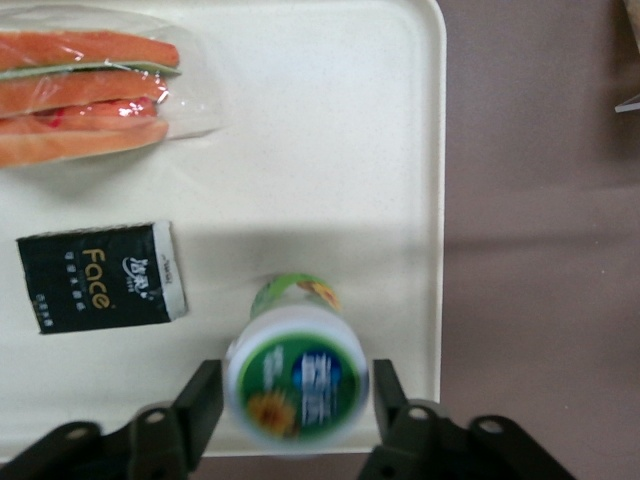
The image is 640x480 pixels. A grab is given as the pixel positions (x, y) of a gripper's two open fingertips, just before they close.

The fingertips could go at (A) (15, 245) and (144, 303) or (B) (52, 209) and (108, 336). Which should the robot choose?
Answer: B

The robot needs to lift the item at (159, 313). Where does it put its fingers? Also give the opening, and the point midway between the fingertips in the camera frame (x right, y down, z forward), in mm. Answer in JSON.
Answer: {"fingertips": [[78, 211], [179, 326]], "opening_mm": 86, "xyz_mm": [-111, 17, 219]}

